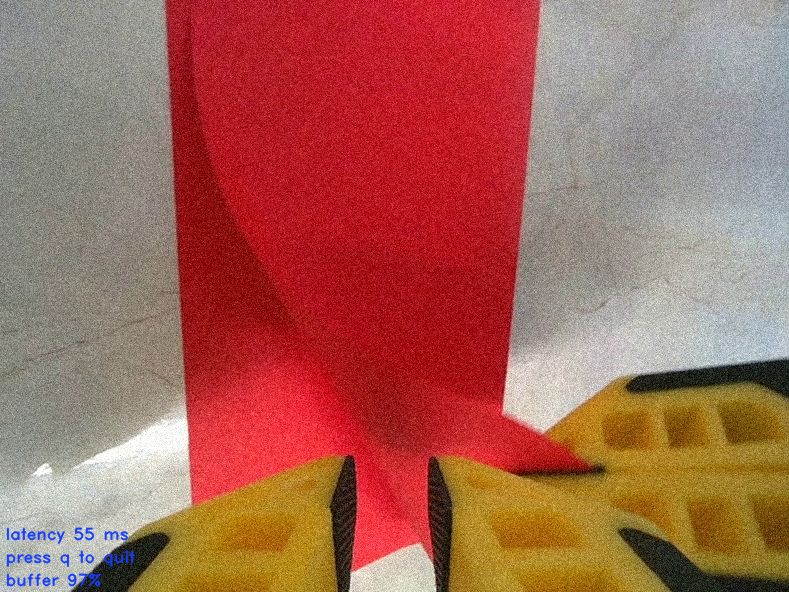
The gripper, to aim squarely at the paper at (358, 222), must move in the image up.
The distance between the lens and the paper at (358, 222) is 11.9 cm.
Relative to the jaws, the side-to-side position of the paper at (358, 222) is 0.8 cm left.
